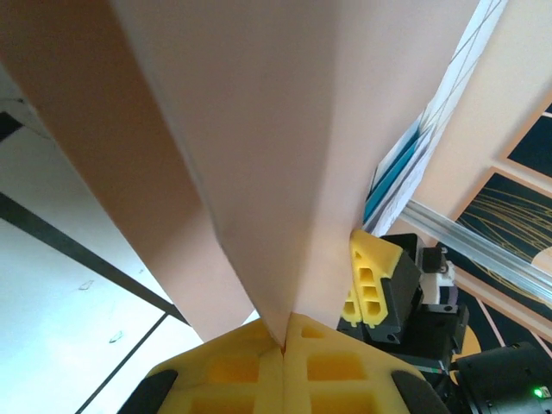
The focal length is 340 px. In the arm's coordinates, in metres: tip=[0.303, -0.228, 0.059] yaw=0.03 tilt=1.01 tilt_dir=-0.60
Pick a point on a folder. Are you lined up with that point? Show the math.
Folder: pixel (259, 129)
Going straight down, the gripper lands at: (172, 247)
Offset right in the picture ≈ 0.031 m
Offset up in the picture ≈ 0.034 m
Picture right, in the arm's axes = (cos(yaw), sin(yaw)) = (cos(0.03), sin(0.03)) = (1.000, 0.030)
Picture up, in the arm's axes = (-sin(yaw), cos(yaw)) = (-0.030, 1.000)
Move = offset right × picture right + offset up × picture up = 0.031 × (1.000, 0.030) + 0.034 × (-0.030, 1.000) = (0.030, 0.035) m
Target = tip + move = (0.303, -0.228) + (0.030, 0.035) = (0.333, -0.193) m
Length of the move = √(0.030² + 0.035²) = 0.046 m
Lined up (within 0.02 m)? 0.046 ≥ 0.02, so no
